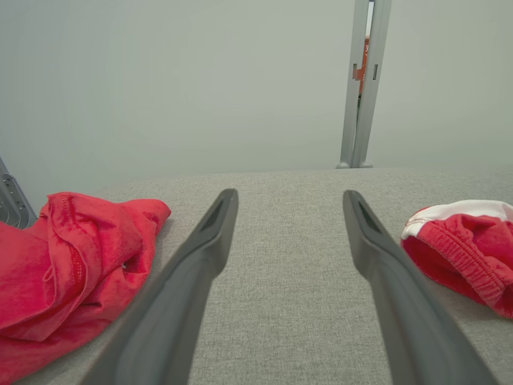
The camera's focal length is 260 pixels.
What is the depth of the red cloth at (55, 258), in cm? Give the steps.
Real size ≈ 12.1 cm
Edge pixels: (55, 194), (55, 358)
Apparent size = 358 − 194 = 164 px
Depth = focal length × real size ÷ apparent size = 260 × 12.1 ÷ 164 = 19.2 cm
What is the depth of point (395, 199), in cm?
34.1
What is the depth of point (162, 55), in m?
0.599
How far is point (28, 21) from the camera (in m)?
0.550
